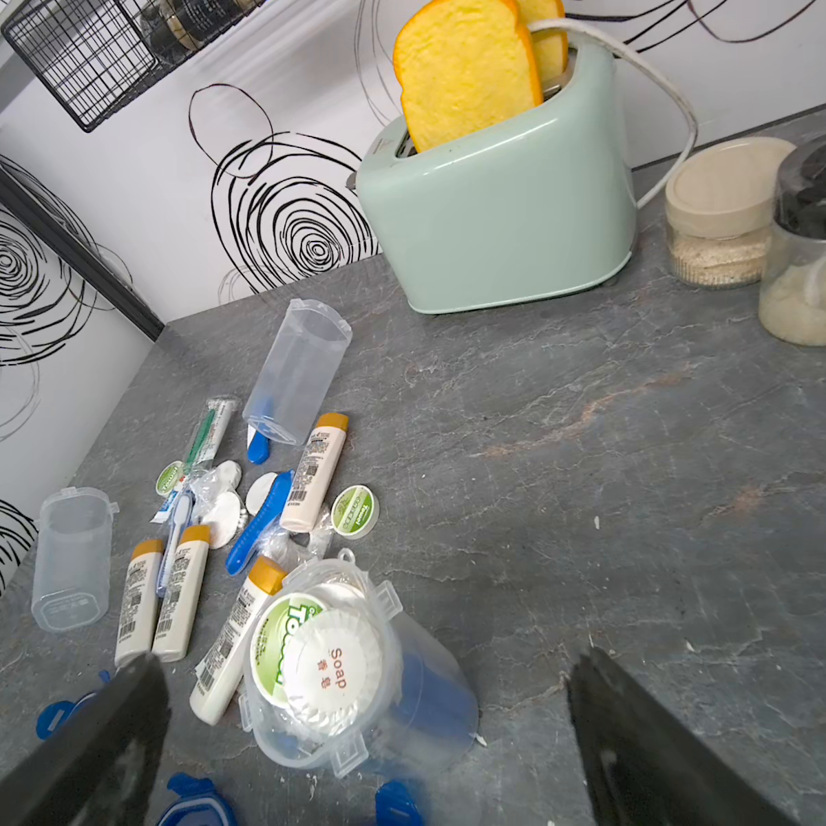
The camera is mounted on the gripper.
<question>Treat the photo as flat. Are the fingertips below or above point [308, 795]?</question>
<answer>Above</answer>
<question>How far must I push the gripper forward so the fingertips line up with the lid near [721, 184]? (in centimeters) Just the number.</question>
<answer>30.3</answer>
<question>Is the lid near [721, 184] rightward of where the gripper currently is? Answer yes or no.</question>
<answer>Yes</answer>
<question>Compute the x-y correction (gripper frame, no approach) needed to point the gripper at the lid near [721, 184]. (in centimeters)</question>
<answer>right: 24.9; up: 7.6</answer>
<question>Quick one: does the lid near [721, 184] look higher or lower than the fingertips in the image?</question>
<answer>Higher</answer>
